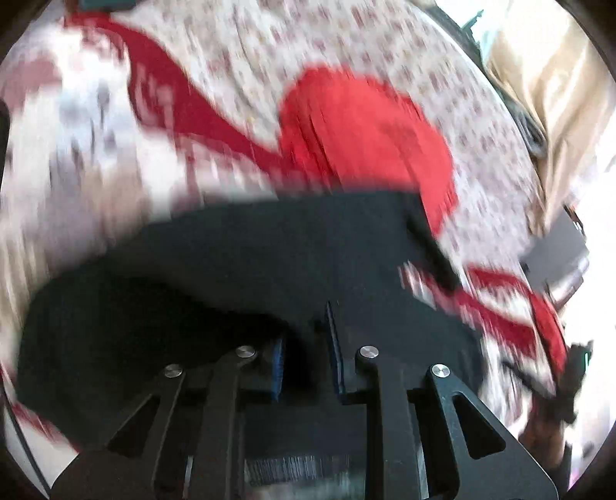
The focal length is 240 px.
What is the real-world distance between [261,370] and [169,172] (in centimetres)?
21.0

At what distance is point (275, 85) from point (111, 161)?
0.346 meters

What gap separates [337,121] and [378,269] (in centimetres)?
23.6

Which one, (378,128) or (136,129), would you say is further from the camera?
(378,128)

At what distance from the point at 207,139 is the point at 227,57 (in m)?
0.249

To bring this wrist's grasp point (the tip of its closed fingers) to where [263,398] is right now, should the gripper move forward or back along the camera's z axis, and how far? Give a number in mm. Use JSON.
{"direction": "back", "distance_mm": 66}

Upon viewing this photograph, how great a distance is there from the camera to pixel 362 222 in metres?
0.240

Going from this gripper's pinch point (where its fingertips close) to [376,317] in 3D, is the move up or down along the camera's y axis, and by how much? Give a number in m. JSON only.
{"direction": "down", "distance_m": 0.029}

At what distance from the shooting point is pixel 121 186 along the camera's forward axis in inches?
6.28

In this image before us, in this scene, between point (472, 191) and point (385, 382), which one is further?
point (472, 191)

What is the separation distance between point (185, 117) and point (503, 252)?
3.414 ft

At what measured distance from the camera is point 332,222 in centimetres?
21.1

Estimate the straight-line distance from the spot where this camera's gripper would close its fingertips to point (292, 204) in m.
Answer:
0.097

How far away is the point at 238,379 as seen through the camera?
0.065 m

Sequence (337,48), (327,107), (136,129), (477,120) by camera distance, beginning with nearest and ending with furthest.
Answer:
(136,129), (327,107), (337,48), (477,120)

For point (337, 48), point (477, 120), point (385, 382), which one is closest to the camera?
point (385, 382)

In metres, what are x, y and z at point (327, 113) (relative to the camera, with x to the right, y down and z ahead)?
(0.035, -0.217, 0.326)

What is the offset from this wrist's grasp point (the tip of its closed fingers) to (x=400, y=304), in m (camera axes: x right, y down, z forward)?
(0.108, 0.025, 0.118)

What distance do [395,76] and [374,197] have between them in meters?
0.398

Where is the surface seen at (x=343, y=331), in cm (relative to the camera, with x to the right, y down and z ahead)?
(1.6, 3.3, 9.2)

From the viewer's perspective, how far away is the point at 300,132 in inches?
13.87

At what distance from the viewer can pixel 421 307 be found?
0.891 feet

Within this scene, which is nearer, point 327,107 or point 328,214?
point 328,214

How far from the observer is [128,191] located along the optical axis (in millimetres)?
161

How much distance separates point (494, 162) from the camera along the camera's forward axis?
0.534m

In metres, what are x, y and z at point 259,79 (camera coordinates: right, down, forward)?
(-0.089, -0.334, 0.367)

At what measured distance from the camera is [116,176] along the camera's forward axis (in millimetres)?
162
